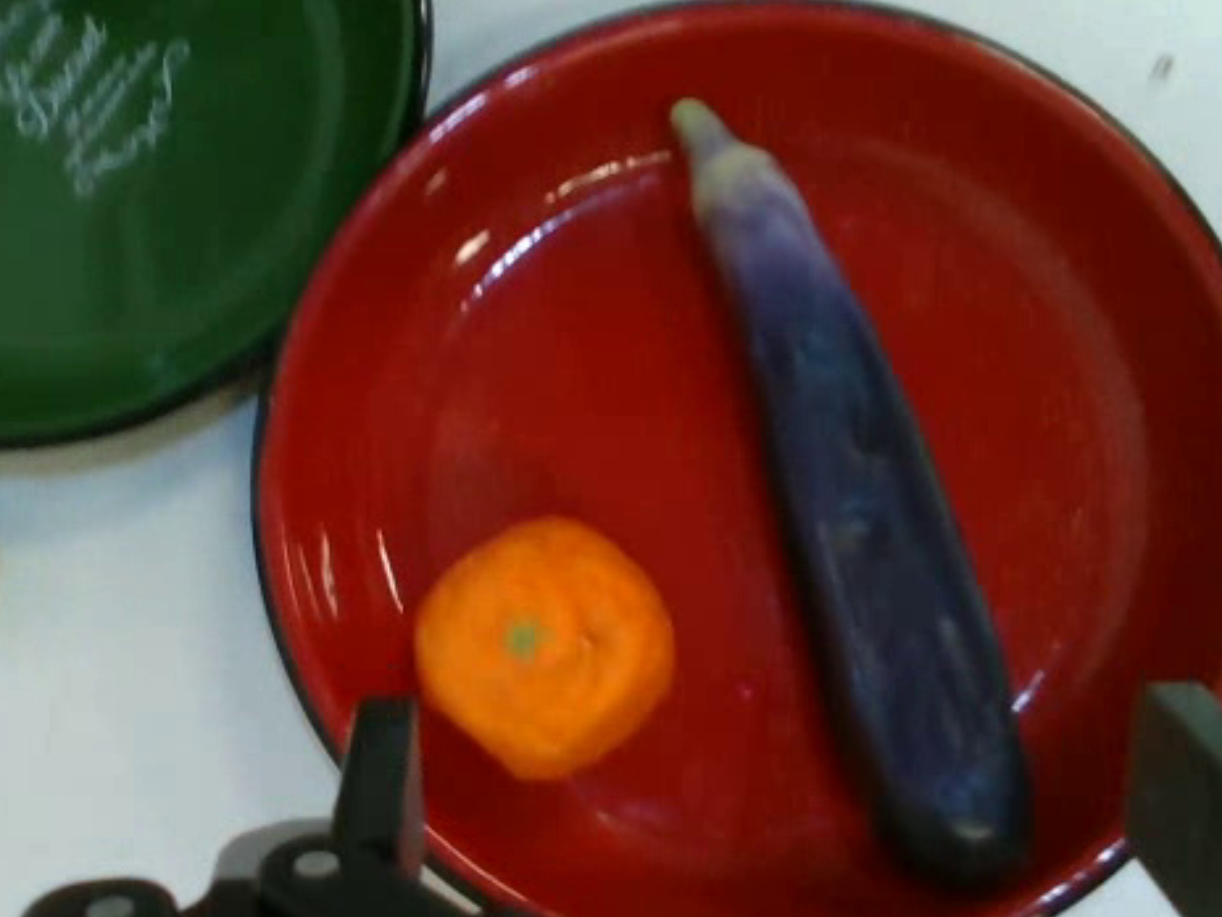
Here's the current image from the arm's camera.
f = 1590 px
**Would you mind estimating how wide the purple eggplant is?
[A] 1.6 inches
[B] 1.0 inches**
A

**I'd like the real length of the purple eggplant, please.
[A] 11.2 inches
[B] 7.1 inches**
B

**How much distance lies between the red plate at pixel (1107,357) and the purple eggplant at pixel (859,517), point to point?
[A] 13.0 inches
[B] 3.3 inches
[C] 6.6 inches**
B

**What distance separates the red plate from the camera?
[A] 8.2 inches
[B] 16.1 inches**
B

